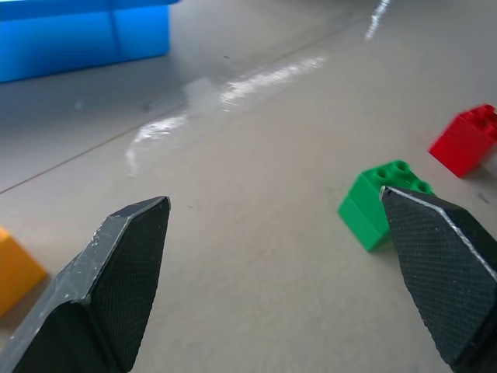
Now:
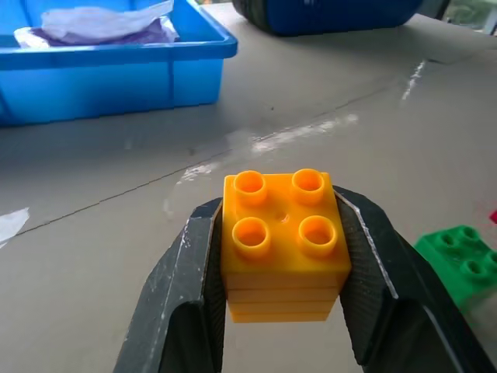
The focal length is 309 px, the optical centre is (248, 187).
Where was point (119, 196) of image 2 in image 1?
[77, 159]
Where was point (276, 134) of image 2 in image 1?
[231, 83]
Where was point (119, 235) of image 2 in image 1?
[80, 196]
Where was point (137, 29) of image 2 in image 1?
out of view
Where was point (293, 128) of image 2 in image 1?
[249, 76]
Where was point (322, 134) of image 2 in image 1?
[278, 79]
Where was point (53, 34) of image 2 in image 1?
out of view
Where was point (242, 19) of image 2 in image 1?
out of view
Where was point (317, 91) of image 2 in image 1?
[273, 34]
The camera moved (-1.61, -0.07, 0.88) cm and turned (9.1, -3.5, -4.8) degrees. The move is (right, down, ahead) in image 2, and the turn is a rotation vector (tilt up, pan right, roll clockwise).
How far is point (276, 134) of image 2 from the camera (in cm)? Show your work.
Same point in image 1: (231, 83)
Lens distortion: small
Without the rotation = (231, 83) rotated by (-9.1, 3.5, 4.8) degrees = (257, 135)
Shift in x = 257 - 276 = -19 px
Pixels from centre = 257 - 248 = 9 px
Depth = (focal length * move right - pixels from centre * move ahead) / shift = (309 * (-1.61) - 9 * 0.88) / (-19) = (-497.49 - 7.92) / (-19) = -505.41 / (-19) = 26.6 cm
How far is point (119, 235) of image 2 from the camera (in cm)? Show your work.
Same point in image 1: (80, 196)
Lens distortion: small
Without the rotation = (80, 196) rotated by (-9.1, 3.5, 4.8) degrees = (99, 231)
Shift in x = 99 - 119 = -20 px
Pixels from centre = 99 - 248 = -149 px
Depth = (focal length * move right - pixels from centre * move ahead) / shift = (309 * (-1.61) - (-149) * 0.88) / (-20) = (-497.49 - (-131.12)) / (-20) = -366.37 / (-20) = 18.3 cm
